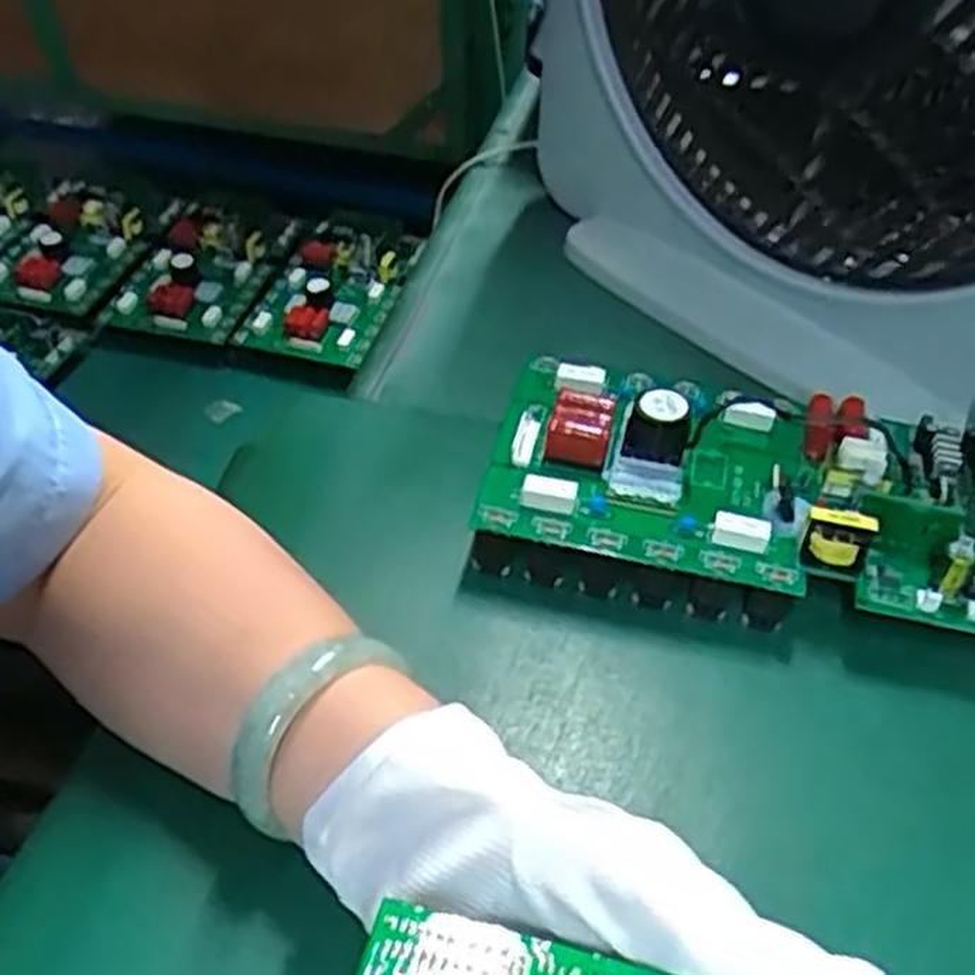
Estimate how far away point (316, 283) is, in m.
0.972
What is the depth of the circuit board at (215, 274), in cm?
99.7
